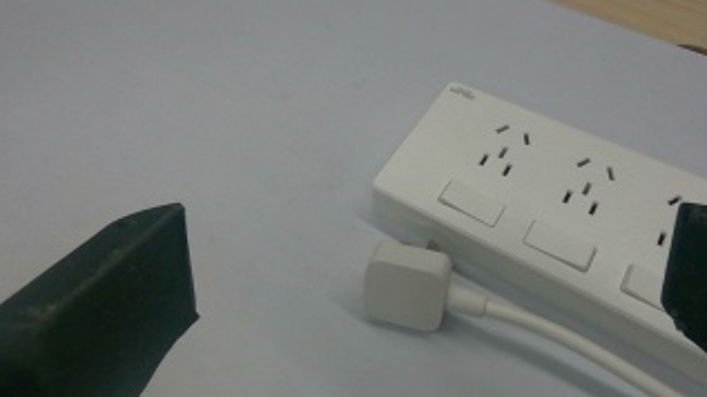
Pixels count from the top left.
grip width for the small white plug at (409, 270):
4 centimetres.
depth at the power strip at (543, 206):
23 centimetres.
depth reading for the small white plug at (409, 270):
20 centimetres.
